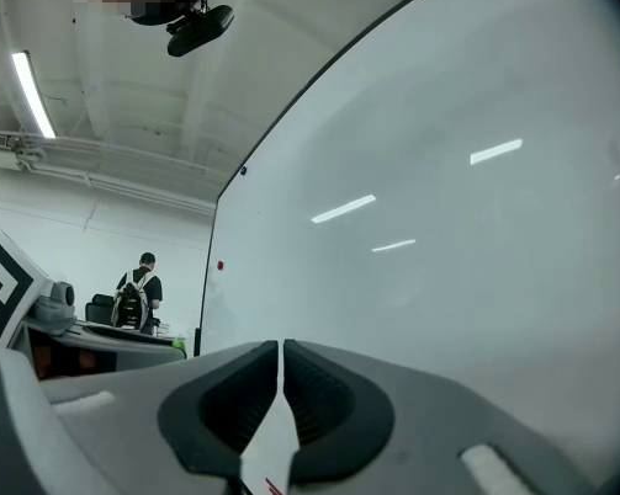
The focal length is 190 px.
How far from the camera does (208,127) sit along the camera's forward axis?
223.7 centimetres

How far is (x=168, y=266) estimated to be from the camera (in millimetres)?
2291

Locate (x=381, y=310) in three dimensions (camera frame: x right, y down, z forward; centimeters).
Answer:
(6.6, 5.7, 16.3)

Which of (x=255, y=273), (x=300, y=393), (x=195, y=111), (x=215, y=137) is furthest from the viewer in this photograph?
(x=215, y=137)

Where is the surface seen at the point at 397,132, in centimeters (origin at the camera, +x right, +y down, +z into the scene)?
(9.8, -12.2, 17.8)

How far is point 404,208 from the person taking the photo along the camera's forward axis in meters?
0.164

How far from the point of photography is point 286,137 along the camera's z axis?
363 mm

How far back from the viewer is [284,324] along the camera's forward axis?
0.257 m

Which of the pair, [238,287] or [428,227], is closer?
[428,227]

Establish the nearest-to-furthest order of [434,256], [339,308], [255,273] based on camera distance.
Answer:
[434,256], [339,308], [255,273]

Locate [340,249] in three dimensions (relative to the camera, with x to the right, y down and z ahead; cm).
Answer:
(3.5, 0.2, 21.2)

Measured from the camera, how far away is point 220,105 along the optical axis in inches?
77.45

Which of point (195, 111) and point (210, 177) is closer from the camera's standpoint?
point (195, 111)

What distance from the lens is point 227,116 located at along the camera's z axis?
7.056 ft

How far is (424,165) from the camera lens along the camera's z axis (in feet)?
0.505

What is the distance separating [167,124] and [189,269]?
2.300m

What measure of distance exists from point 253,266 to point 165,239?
2907 mm

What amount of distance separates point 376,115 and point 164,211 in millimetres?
3311

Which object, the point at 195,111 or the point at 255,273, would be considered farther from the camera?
the point at 195,111

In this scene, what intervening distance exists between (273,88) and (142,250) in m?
2.940

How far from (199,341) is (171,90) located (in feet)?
9.584

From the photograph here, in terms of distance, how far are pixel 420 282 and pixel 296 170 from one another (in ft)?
0.845

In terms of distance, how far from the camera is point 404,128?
171mm
